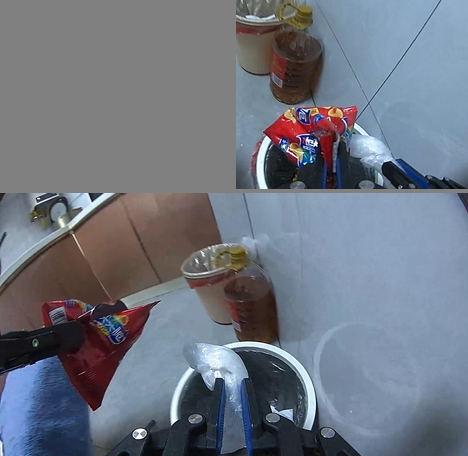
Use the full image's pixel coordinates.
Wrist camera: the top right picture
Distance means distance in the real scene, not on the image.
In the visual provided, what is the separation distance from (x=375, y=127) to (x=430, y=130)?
0.151 meters

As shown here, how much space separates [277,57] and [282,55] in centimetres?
2.2

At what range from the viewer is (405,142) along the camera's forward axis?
1.092 feet

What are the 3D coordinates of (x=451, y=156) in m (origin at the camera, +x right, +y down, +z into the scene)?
(0.149, 0.090, 0.246)

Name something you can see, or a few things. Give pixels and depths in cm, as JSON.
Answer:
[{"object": "red snack packet", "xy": [313, 132], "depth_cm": 12.8}, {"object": "beige lined bin", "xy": [249, 33], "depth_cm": 51.5}, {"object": "large cooking-oil bottle", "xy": [296, 71], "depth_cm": 56.0}]

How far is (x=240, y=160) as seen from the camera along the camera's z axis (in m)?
0.498

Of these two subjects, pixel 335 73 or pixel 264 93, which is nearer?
pixel 335 73

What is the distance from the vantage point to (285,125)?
134 mm

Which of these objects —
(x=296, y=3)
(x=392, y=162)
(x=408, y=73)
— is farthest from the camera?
(x=296, y=3)

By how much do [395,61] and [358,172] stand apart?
0.271 metres

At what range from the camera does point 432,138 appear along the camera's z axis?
10.94 inches

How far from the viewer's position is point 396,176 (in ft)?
0.598

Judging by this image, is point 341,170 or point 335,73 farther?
point 335,73

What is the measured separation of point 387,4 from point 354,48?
14.4 centimetres

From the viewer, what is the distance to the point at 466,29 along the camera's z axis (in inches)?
8.05

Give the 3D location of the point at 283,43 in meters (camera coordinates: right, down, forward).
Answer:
(-0.202, -0.155, 0.537)

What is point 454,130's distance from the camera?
0.788 feet

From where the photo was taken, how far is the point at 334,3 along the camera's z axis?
0.502 m
